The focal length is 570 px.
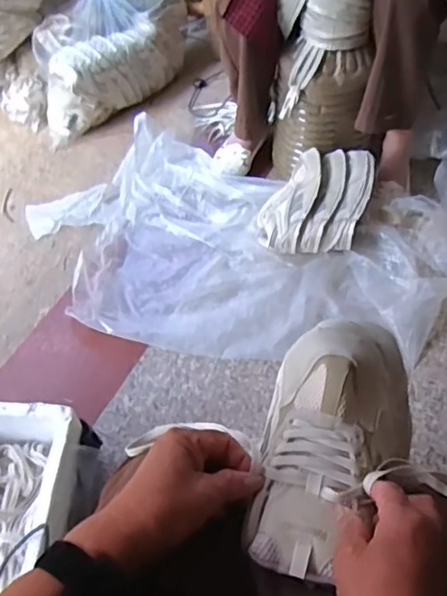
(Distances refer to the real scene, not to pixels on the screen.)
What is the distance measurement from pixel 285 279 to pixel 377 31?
1.542 feet

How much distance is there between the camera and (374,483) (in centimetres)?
41.8

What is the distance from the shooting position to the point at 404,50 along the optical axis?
987mm

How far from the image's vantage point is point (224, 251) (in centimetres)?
116.3

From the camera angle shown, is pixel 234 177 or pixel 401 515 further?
pixel 234 177

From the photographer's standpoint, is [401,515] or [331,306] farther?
[331,306]

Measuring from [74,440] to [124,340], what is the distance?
280mm

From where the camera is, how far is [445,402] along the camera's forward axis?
3.147ft

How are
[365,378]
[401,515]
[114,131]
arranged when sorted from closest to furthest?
[401,515], [365,378], [114,131]

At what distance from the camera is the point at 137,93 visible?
59.37 inches

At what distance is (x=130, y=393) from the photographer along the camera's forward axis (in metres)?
0.985

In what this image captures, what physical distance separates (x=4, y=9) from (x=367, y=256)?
1.022 meters

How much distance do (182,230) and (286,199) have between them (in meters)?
0.228

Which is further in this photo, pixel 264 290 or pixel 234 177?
pixel 234 177

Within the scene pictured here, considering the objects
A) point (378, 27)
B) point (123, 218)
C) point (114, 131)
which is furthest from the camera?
point (114, 131)

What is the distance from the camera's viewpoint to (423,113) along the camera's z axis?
1.341 meters

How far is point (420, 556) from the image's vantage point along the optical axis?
13.50 inches

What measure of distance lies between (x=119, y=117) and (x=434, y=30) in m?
0.852

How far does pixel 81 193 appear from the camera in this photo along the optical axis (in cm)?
131.3

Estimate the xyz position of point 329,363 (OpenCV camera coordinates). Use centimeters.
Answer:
(8.7, 5.4, 46.2)

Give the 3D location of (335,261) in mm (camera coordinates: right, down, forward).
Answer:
(224, -73, 1133)

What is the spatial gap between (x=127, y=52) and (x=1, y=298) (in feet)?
2.286

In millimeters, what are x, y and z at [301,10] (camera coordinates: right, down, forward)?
(138, -509, 1008)
